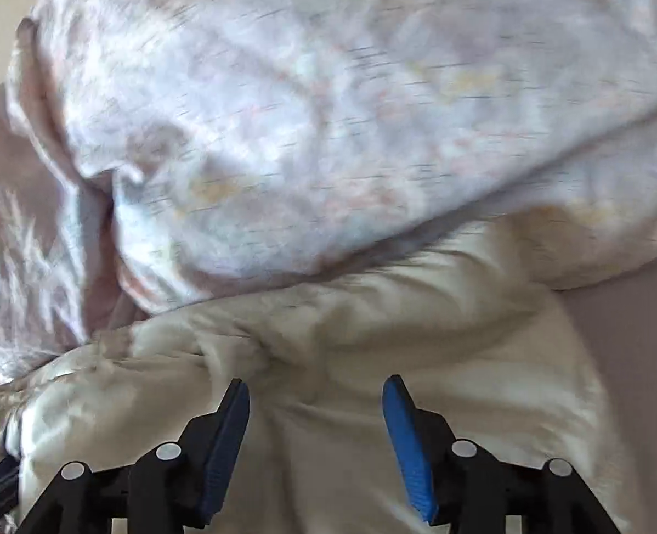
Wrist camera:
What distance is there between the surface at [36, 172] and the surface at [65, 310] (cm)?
13.1
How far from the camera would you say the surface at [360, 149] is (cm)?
16.9
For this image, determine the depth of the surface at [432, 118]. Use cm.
15.3
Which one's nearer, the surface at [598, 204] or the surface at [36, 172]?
surface at [598, 204]
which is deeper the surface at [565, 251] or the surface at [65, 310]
surface at [65, 310]
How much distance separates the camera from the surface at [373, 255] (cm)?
21.2
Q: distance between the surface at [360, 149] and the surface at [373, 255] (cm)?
7.0
